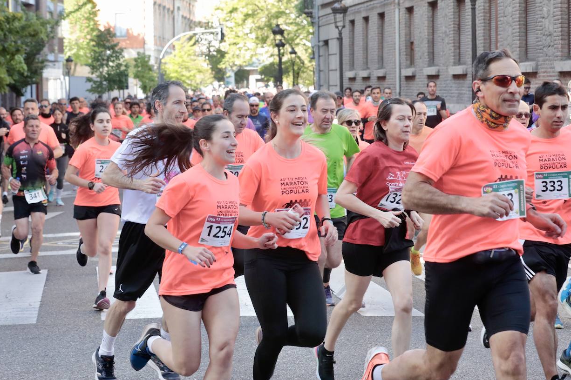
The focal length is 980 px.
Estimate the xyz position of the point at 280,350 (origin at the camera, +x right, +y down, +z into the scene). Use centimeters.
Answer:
(-3, 92, 561)

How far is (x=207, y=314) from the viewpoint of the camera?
209 inches

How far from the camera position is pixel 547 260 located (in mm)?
6288

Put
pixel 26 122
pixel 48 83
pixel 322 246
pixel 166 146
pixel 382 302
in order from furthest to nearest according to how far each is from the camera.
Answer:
pixel 48 83, pixel 26 122, pixel 382 302, pixel 322 246, pixel 166 146

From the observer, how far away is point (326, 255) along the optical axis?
27.3ft

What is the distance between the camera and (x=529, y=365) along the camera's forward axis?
693 centimetres

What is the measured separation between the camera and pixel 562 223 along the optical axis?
17.7ft

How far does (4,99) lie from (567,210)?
5066 centimetres

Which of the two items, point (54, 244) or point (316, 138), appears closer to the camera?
point (316, 138)

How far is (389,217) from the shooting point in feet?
20.0

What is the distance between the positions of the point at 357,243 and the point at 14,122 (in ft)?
44.3

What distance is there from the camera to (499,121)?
472cm

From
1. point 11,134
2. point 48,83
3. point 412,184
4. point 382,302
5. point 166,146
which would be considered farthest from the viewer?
point 48,83

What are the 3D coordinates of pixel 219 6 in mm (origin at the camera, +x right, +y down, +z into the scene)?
(-3870, -10728, 57220)

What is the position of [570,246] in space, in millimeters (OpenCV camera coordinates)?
(1859, 367, 6410)

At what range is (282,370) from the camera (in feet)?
22.6

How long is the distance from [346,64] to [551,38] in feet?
58.5

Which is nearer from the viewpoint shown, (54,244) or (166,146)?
(166,146)

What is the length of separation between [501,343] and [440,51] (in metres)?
23.3

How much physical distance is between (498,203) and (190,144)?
8.49 feet

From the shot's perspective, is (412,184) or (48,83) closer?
(412,184)

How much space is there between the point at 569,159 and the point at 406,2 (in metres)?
23.9

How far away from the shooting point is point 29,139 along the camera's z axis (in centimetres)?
1194
